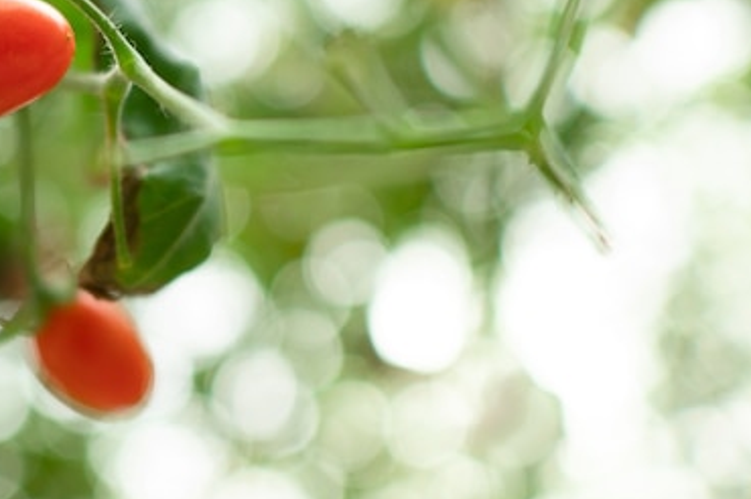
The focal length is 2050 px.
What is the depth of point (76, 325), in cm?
45.8
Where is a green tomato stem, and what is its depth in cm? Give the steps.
Position in the image: (337, 138)
Opposite edges: (130, 143), (528, 134)
Apparent size = sqrt((528 - 130)^2 + (143 - 134)^2) = 398 px
Actual size: about 8.2 cm
Distance from the camera = focal length * actual size / apparent size = 2050 * 8.2 / 398 = 42.2 cm
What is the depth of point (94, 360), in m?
0.459
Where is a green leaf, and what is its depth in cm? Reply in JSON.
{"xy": [159, 187], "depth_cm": 39.9}
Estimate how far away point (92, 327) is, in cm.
45.7
